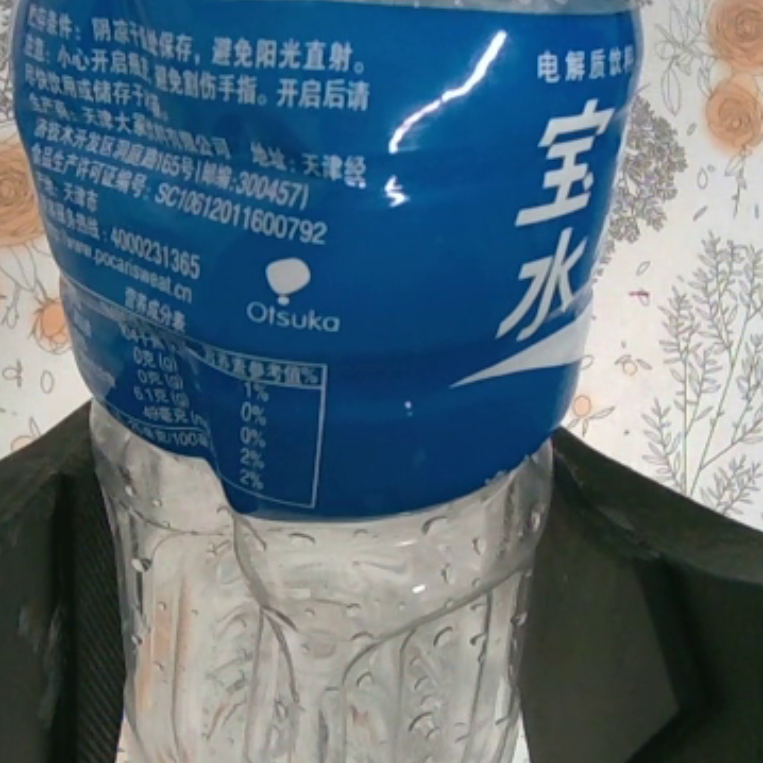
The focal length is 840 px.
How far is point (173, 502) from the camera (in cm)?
9.2
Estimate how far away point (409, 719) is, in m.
0.095
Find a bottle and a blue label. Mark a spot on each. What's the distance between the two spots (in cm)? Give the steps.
Bottle: at (326, 41), depth: about 6.0 cm
Blue label: at (326, 211), depth: about 6.4 cm
Difference in the image plane: about 1.2 cm
Depth difference = 6.4 - 6.0 = 0.4 cm
Distance = sqrt(difference in the image plane^2 + depth difference^2) = sqrt(1.2^2 + 0.4^2) = 1.3 cm
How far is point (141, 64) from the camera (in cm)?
6.7
